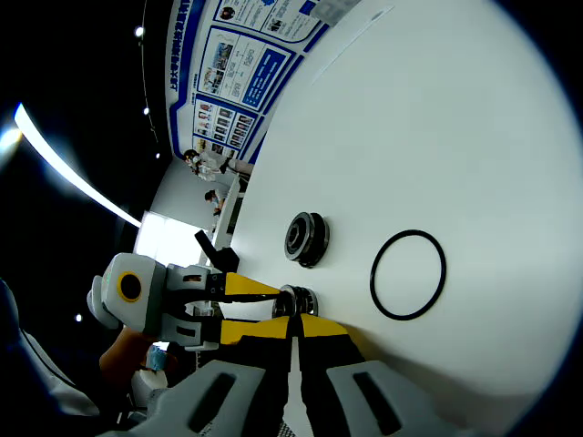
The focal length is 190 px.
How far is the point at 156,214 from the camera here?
3.42 meters

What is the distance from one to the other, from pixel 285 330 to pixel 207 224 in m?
4.26

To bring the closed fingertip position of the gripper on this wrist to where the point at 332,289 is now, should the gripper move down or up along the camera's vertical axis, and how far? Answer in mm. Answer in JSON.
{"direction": "up", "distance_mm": 19}

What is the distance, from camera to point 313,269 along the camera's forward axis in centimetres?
15.2

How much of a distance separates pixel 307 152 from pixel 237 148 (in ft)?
11.93

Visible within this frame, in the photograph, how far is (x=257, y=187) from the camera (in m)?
0.52

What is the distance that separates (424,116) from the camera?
85mm

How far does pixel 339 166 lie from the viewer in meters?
0.17

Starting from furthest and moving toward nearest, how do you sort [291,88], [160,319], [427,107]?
[291,88] → [160,319] → [427,107]

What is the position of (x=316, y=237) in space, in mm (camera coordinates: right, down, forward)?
(16, 8, 141)

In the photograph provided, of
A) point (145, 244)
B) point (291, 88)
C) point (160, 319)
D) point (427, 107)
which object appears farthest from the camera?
point (145, 244)

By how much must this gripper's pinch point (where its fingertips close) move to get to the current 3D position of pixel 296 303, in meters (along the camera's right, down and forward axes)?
(-0.003, -0.008, 0.000)

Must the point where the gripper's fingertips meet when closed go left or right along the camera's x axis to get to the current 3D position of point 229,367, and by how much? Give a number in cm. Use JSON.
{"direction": "left", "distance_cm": 2.8}

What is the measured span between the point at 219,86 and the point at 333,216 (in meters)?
2.87

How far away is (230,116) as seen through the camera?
2570 mm

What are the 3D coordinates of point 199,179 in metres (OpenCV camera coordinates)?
(-2.192, -1.055, 3.955)

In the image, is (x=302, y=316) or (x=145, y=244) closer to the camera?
(x=302, y=316)

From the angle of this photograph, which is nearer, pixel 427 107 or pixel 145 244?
pixel 427 107

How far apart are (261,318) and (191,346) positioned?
0.10 meters

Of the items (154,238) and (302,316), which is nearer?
(302,316)

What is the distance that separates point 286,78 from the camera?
6.112 feet

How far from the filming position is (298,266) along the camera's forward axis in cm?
17.6

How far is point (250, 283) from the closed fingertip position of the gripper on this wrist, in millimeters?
46

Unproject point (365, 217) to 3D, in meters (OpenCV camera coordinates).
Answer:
(0.045, -0.005, 0.117)

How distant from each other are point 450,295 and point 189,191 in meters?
4.57

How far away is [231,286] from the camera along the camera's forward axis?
0.472ft

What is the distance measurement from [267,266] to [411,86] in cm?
25.4
